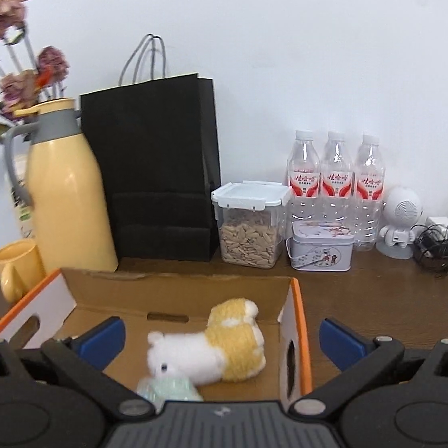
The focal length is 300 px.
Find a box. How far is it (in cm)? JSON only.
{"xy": [248, 210], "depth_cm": 47.0}
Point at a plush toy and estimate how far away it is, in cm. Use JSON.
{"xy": [228, 353], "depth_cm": 26.7}
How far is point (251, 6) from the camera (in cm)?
43.0
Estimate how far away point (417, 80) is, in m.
0.43
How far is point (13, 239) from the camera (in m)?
0.79
